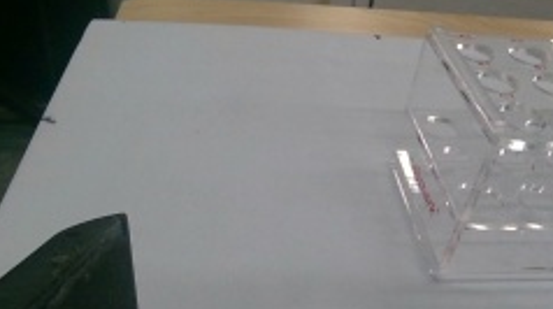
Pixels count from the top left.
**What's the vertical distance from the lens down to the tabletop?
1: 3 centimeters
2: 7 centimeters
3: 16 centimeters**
3: 16 centimeters

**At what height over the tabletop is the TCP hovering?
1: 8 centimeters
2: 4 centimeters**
1: 8 centimeters

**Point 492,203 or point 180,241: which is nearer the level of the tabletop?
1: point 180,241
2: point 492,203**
1: point 180,241

